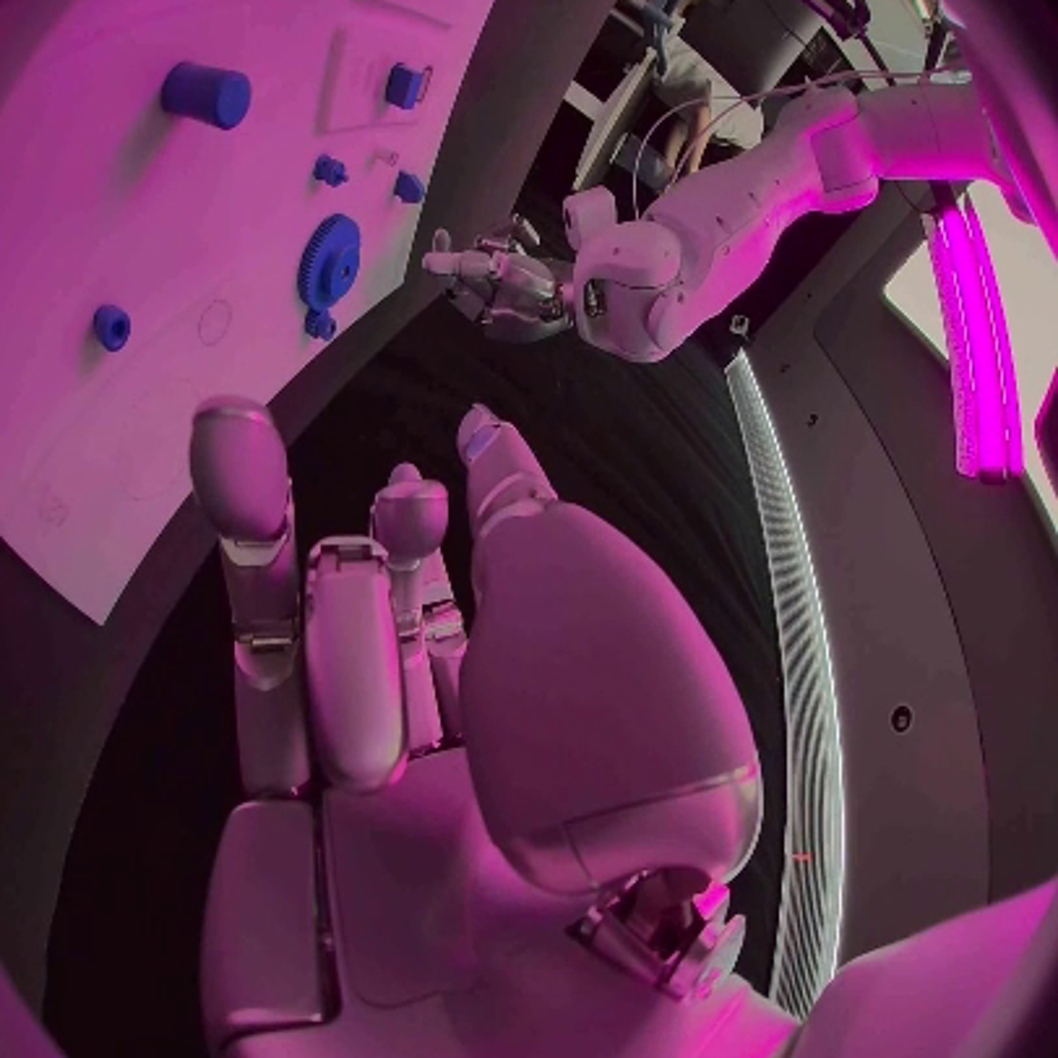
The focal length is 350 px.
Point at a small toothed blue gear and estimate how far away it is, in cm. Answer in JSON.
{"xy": [329, 259], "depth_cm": 20.1}
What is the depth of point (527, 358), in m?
1.078
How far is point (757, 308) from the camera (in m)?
2.185
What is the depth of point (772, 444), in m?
1.785
